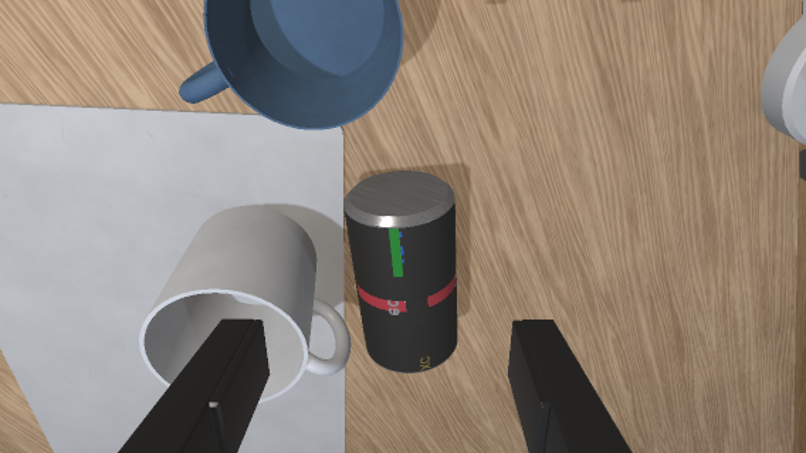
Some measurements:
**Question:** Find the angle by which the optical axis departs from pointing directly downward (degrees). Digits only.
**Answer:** 31

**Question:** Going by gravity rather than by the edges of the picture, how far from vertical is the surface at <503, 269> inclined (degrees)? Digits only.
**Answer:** 90

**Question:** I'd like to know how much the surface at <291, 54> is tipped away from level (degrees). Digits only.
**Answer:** 0

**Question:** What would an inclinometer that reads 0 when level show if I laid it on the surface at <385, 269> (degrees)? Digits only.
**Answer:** 22

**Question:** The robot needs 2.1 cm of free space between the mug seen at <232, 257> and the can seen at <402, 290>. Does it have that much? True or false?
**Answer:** false

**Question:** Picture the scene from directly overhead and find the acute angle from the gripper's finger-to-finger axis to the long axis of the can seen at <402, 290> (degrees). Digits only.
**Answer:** 86

